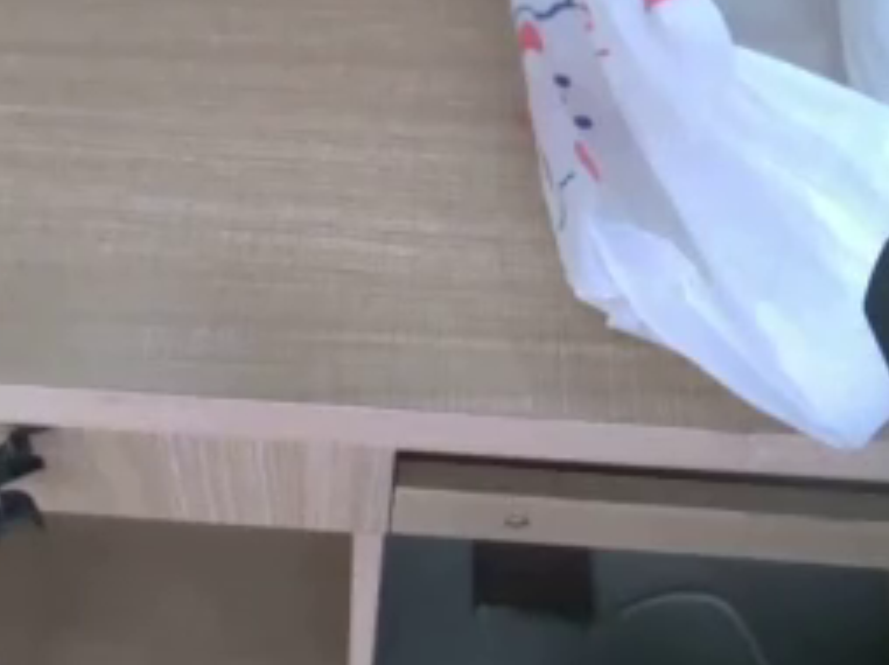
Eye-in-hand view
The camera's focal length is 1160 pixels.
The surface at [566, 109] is 3.0 cm above the table.
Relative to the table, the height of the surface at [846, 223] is 9.7 cm.
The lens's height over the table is 34.0 cm.
